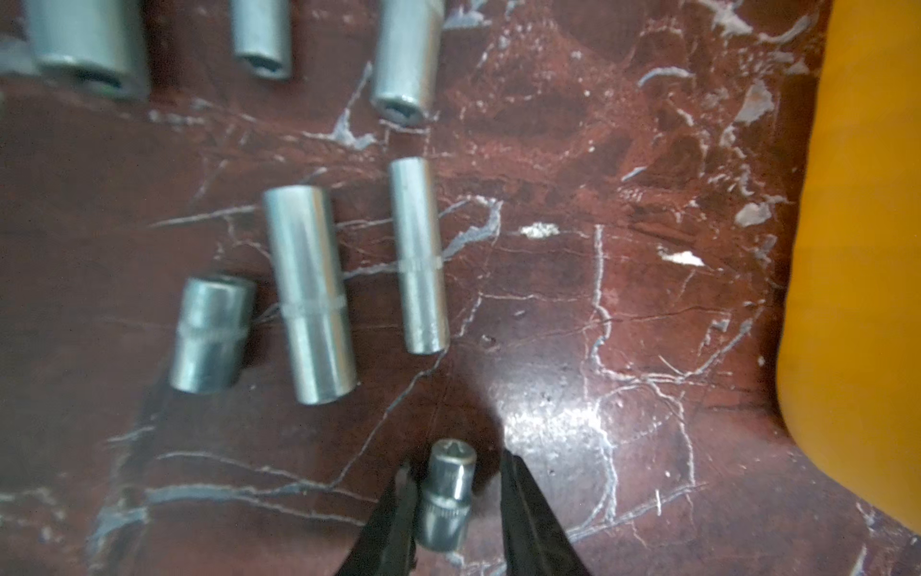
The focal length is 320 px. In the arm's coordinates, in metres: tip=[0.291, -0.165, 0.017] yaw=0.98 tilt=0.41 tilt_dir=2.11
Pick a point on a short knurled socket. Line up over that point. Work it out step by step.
Short knurled socket: at (446, 498)
Where the gripper would land: (460, 469)
Gap right in the image: about -0.004 m
Gap up in the image: about -0.004 m
Image right, in the arm's axes = (cos(yaw), sin(yaw)) = (cos(0.98), sin(0.98)) = (0.557, 0.830)
Image up, in the arm's axes = (-sin(yaw), cos(yaw)) = (-0.830, 0.557)
Move = gap right * image right + gap up * image up = -0.004 * (0.557, 0.830) + (-0.004) * (-0.830, 0.557) = (0.001, -0.006) m
Goal = tip + move = (0.291, -0.165) + (0.001, -0.006) = (0.292, -0.171) m
Distance to move = sqrt(0.001^2 + (-0.006)^2) = 0.006 m
Lined up before the move (within 0.02 m)? 0.006 < 0.02, so yes
